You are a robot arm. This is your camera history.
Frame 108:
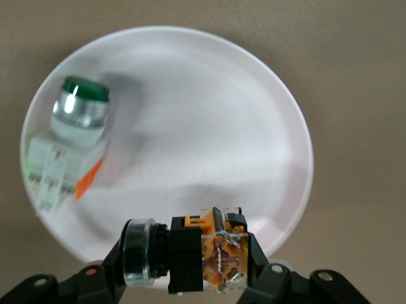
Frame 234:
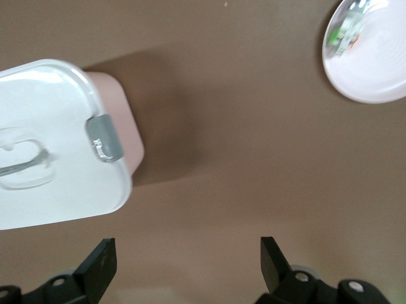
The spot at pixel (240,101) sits 18 in from the camera.
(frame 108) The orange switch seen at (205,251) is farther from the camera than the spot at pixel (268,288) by 1 in.
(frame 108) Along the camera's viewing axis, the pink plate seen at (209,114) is 6 in out.
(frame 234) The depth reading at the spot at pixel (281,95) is 17 in.
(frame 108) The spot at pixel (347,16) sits 6 in from the camera.
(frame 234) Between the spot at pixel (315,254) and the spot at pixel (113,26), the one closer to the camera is the spot at pixel (113,26).
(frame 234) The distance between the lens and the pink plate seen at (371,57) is 15 in.
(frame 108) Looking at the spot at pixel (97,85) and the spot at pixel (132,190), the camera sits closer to the spot at pixel (97,85).
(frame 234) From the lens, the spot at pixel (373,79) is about 16 in away.
